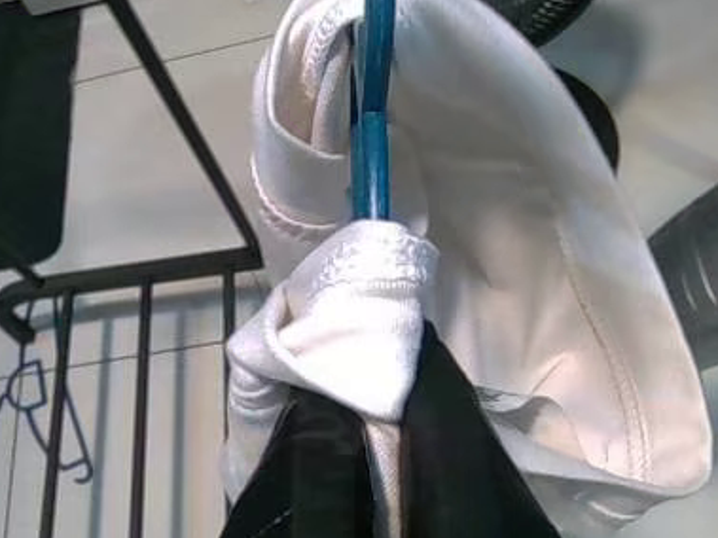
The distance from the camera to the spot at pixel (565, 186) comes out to 14 centimeters.
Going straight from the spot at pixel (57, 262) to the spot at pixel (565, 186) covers 106 centimeters.
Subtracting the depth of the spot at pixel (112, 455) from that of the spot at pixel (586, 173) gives -79 centimeters.
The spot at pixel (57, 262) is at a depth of 109 centimeters.
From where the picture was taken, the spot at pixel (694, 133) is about 104 centimeters away.
